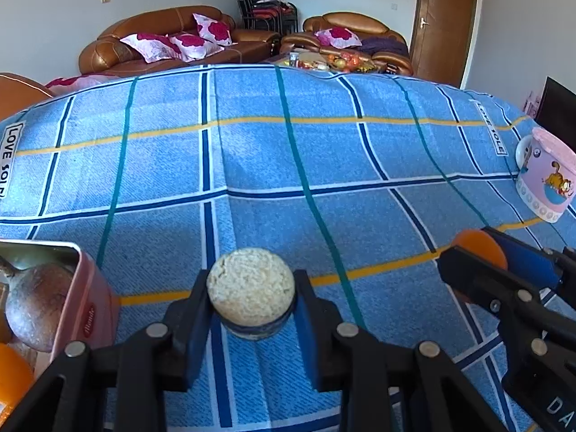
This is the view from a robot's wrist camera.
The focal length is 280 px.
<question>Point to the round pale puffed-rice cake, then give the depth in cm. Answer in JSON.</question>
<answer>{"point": [251, 291], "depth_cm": 10}</answer>
